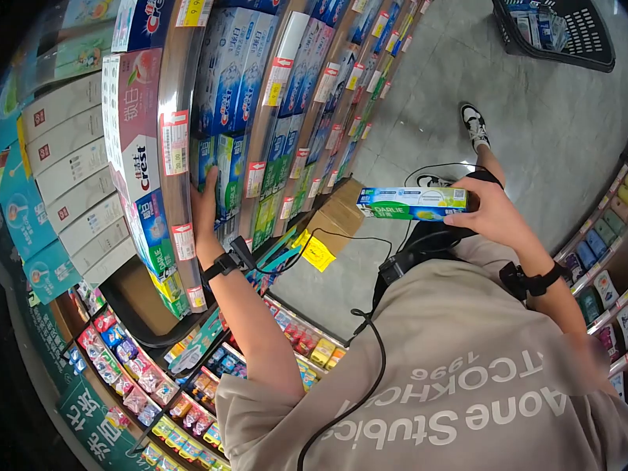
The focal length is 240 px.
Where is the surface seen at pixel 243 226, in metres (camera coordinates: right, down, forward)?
(-0.179, -0.023, 0.601)

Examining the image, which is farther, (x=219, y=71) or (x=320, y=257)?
(x=320, y=257)

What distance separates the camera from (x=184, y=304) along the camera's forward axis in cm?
52.1

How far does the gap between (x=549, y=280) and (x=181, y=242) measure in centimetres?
61.3

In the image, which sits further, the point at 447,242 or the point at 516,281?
the point at 447,242

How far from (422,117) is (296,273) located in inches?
63.28

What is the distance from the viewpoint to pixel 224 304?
1.322ft

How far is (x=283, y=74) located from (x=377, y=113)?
94.3 cm

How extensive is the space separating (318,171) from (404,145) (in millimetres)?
586

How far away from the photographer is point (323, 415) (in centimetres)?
23.9

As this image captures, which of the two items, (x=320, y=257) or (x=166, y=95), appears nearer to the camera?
(x=166, y=95)

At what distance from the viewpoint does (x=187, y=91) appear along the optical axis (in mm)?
222

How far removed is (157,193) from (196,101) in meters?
0.161

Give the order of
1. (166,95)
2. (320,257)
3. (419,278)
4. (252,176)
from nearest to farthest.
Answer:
(166,95) → (419,278) → (252,176) → (320,257)

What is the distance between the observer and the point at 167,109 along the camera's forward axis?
225 millimetres

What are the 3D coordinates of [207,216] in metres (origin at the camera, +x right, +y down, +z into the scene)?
(-0.205, -0.037, 0.431)

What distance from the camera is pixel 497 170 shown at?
63.9 centimetres

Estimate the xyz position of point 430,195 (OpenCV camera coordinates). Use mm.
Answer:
(185, -65, 352)

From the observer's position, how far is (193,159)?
39.3cm

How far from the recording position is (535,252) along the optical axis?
0.747 feet

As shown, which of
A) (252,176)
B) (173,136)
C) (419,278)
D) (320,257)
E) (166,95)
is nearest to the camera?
(166,95)

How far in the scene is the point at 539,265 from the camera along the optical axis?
0.225 metres

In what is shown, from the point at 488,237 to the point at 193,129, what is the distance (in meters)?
0.496
